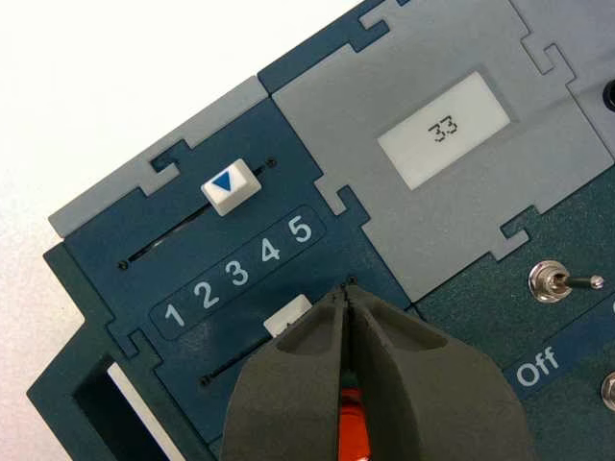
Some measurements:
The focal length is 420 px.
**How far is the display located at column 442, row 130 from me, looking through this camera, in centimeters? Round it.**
About 16 centimeters.

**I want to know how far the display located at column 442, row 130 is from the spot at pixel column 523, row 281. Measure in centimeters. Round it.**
About 7 centimeters.

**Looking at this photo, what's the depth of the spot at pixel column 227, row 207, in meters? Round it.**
About 0.16 meters.

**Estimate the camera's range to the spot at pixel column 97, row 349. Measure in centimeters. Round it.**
About 16 centimeters.

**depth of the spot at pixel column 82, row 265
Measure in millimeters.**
About 164 millimeters.

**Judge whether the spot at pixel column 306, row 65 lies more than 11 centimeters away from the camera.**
Yes.

